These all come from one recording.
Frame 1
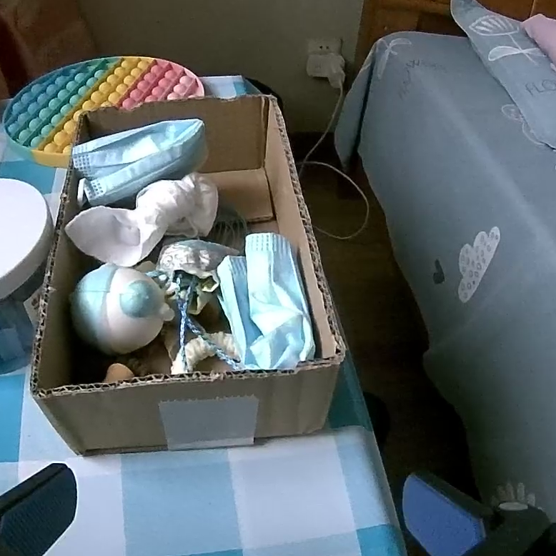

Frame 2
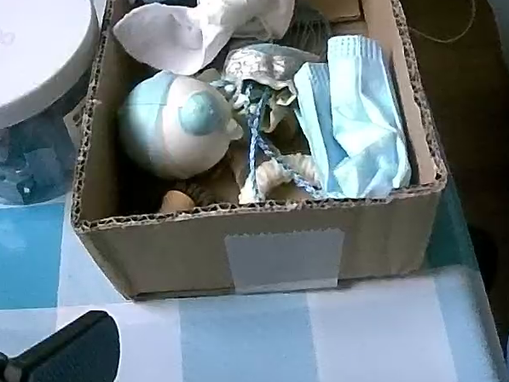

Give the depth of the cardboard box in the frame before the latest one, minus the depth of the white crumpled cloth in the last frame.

-5.1 centimetres.

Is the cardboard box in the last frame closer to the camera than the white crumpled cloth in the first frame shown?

Yes.

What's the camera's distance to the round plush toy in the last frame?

25.4 centimetres.

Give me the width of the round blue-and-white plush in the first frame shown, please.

4.9 centimetres.

